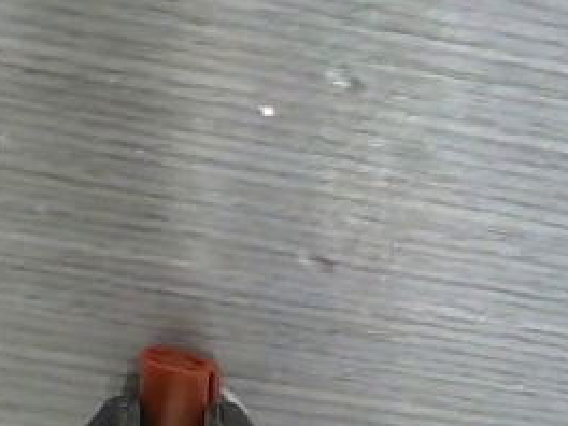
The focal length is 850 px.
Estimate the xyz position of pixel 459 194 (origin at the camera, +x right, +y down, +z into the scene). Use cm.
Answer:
(2.8, -0.3, 14.5)

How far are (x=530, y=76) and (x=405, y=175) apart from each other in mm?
24

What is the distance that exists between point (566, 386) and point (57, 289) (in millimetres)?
94

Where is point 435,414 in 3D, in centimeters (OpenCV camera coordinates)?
(2.8, 3.7, 15.7)

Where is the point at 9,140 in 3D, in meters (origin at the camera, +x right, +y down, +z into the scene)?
(-0.043, -0.011, 0.130)

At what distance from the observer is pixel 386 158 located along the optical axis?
0.141 metres

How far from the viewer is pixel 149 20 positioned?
12.9 cm

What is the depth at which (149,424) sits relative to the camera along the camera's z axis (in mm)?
138

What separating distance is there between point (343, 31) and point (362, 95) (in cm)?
1.0

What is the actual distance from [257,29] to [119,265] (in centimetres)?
4.3

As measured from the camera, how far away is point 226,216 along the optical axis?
5.49 inches

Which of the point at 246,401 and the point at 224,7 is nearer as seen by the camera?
the point at 224,7

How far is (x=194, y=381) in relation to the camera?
137 mm

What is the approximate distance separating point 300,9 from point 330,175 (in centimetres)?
2.6

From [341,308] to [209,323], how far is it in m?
0.023

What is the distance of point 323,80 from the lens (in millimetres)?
136

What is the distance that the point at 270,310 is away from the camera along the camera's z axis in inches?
5.73

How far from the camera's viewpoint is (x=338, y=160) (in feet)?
0.458

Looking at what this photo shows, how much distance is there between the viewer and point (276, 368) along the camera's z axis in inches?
5.87
